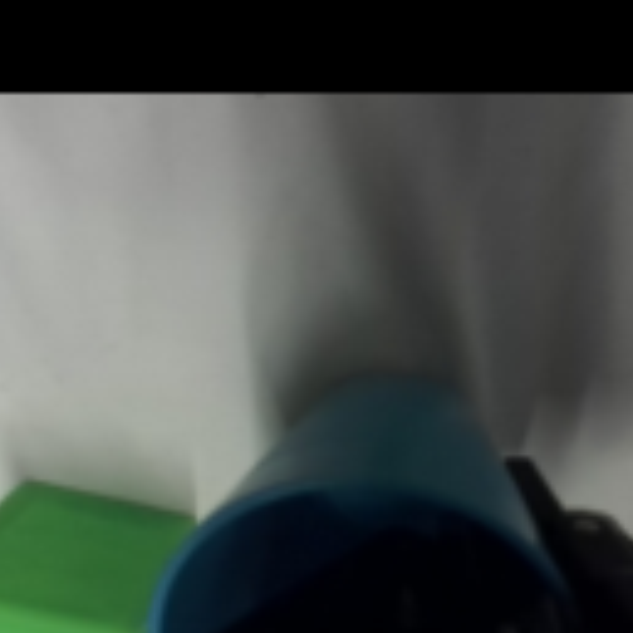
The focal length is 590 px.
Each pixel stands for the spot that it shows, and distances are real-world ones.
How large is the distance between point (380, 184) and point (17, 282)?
0.102m

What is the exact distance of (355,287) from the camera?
166 millimetres

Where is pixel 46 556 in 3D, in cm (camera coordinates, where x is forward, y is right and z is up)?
(16.5, -7.3, -6.6)

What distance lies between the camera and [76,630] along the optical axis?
0.147 meters

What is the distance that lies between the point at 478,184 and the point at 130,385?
0.372ft

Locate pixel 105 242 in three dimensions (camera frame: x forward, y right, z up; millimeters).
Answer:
(173, -55, 19)

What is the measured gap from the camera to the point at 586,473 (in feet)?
0.555

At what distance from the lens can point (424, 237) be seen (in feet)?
0.526

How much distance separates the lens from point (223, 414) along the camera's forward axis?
18.0 cm

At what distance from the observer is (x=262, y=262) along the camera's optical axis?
0.551 feet

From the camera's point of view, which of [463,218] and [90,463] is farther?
[90,463]

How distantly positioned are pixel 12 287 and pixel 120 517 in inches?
2.86

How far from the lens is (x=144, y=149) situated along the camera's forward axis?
0.165m

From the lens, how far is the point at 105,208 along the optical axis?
171mm

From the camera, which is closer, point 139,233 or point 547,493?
point 547,493

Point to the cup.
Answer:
(355, 552)

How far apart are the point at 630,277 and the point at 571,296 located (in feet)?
0.054

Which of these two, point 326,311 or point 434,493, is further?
point 326,311
